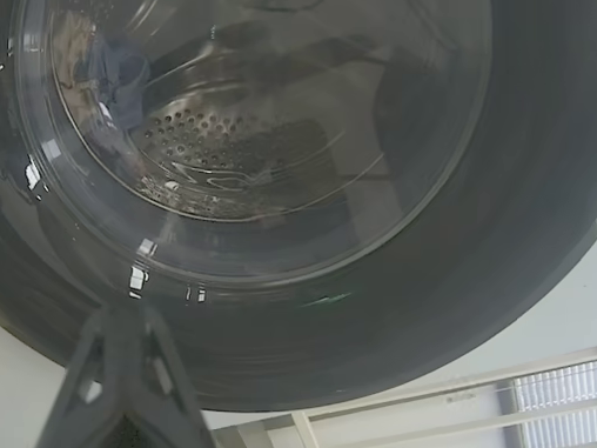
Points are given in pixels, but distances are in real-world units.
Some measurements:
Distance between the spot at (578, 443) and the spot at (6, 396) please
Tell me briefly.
They're about 73.1 in apart.

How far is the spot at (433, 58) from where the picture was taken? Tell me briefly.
Somewhere near 15.1 in.

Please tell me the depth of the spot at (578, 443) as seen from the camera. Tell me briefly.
Roughly 75.1 in.

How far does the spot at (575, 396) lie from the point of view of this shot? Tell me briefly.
The camera is 71.7 in from the spot at (575, 396).

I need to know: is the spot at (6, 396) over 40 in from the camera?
No

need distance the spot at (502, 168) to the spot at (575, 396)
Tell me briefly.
Roughly 65.0 in.

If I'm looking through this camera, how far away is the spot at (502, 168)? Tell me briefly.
Somewhere near 15.6 in.

